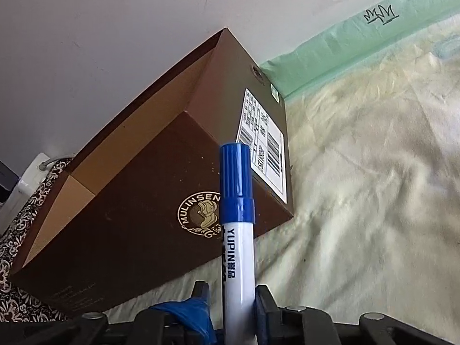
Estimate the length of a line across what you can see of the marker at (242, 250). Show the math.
Actual span: about 1.1 cm
Edge pixels: (222, 251), (254, 250)
Span in the image = sqrt((254 - 222)^2 + (251 - 250)^2) = 32 px
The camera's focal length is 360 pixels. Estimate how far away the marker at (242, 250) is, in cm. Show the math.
Depth = focal length * actual span / span in the image = 360 * 1.1 / 32 = 12.4 cm
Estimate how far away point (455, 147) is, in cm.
19.6
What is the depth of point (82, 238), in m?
0.27
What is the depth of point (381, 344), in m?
0.07
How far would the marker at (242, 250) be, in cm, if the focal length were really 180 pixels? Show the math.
Depth = focal length * actual span / span in the image = 180 * 1.1 / 32 = 6.2 cm
